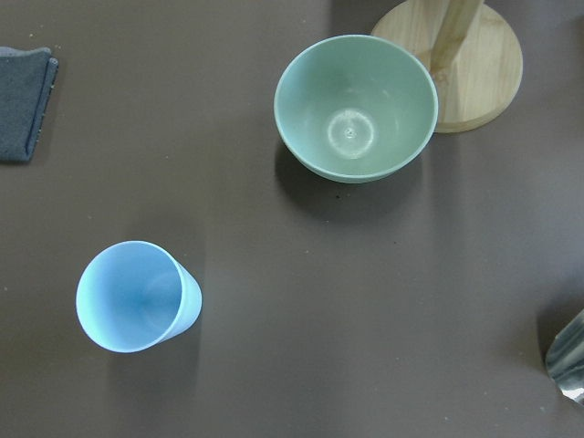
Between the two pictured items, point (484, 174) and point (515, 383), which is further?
point (484, 174)

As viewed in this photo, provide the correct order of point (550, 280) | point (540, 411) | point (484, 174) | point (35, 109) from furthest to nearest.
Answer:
point (35, 109) > point (484, 174) > point (550, 280) > point (540, 411)

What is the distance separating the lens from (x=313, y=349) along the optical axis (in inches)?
13.89

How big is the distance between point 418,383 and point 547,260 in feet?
0.501

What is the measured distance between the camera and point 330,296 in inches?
14.32

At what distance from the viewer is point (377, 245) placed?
373 mm

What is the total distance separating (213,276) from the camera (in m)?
0.376

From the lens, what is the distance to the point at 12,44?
0.460 metres

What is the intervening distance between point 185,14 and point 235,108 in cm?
13.0

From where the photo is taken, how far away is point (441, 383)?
1.112ft

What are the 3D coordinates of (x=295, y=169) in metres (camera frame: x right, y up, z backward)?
(0.002, 0.046, -0.398)

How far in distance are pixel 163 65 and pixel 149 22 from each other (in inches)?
2.31

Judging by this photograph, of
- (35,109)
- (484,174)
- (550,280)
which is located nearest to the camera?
(550,280)

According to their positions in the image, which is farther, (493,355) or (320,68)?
(320,68)

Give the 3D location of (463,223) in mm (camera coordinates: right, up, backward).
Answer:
(150, -5, -373)

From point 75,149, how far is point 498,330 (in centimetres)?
42.4

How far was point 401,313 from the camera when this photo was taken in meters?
0.356

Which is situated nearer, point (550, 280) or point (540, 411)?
point (540, 411)

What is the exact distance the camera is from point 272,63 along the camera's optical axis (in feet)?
1.413

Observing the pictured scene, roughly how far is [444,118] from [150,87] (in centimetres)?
29.3

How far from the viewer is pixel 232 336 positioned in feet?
1.182

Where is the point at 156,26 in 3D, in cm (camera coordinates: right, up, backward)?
(-14.7, 20.5, -45.3)

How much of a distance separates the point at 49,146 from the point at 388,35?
0.355 metres
